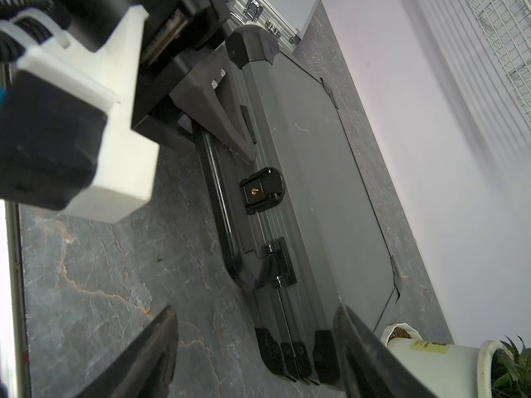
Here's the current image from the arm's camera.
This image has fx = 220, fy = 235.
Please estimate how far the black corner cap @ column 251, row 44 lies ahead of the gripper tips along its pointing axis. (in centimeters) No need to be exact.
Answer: roughly 16 cm
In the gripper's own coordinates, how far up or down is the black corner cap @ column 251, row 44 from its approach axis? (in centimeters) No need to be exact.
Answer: up by 11 cm
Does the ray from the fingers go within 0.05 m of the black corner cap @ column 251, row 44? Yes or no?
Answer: no
